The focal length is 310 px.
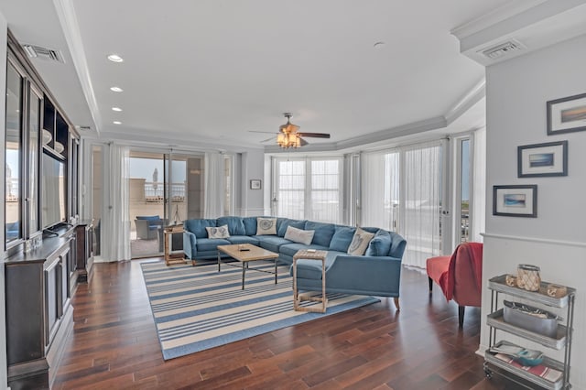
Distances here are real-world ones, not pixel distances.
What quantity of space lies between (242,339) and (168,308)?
121 centimetres

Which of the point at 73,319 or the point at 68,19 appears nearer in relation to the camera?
the point at 68,19

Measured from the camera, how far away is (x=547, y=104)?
7.35 feet

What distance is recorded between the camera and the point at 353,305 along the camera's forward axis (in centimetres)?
379

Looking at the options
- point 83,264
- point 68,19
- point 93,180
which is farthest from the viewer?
point 93,180

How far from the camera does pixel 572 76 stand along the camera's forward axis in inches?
83.9

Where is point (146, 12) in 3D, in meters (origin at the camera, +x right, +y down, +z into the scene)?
(-1.03, -1.28, 2.16)

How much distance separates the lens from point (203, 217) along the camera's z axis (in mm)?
7266

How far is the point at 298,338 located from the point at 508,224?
2068 millimetres

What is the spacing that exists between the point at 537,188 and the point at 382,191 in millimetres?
4376

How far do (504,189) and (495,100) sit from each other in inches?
28.9

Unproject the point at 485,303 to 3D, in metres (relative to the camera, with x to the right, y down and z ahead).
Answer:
(1.64, 0.93, 2.62)

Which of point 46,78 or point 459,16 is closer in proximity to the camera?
point 459,16

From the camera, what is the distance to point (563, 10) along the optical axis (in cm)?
189

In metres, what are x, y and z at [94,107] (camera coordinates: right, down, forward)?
(-2.78, -1.23, 4.32)

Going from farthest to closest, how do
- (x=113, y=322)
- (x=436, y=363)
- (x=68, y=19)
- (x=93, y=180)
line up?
1. (x=93, y=180)
2. (x=113, y=322)
3. (x=436, y=363)
4. (x=68, y=19)

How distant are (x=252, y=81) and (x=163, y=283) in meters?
3.22

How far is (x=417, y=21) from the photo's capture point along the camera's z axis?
2.26m

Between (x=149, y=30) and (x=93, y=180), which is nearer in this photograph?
(x=149, y=30)

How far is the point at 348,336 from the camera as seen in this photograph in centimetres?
297

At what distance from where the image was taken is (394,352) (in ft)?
8.79

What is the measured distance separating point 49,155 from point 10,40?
181 centimetres

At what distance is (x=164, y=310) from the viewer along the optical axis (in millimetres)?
3535
